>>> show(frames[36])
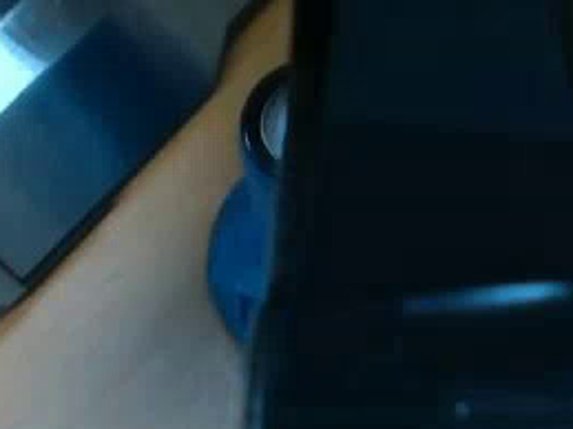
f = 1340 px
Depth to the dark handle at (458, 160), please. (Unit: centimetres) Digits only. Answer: 8.2
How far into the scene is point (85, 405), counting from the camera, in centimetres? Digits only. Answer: 27.3
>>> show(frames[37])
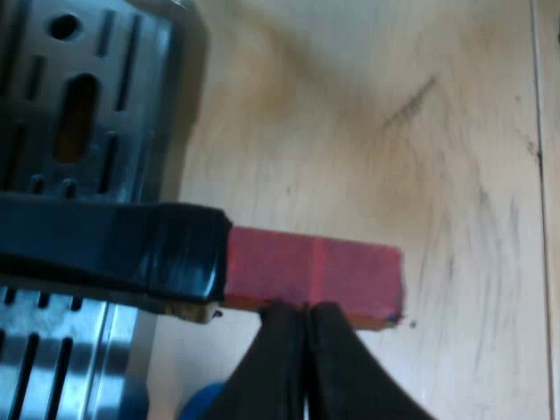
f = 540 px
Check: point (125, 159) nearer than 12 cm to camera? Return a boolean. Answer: false
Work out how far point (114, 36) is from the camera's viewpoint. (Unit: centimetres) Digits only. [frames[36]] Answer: 25.4
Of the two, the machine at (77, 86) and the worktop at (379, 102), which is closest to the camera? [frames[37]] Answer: machine
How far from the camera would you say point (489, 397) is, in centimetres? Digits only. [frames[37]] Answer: 31.7
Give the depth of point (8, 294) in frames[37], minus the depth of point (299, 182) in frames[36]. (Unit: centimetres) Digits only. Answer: 17.4
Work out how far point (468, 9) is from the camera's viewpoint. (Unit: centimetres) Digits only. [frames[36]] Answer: 8.9
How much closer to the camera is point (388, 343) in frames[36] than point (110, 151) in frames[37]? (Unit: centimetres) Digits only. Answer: 21.2
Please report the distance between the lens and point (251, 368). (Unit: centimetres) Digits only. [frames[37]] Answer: 7.7
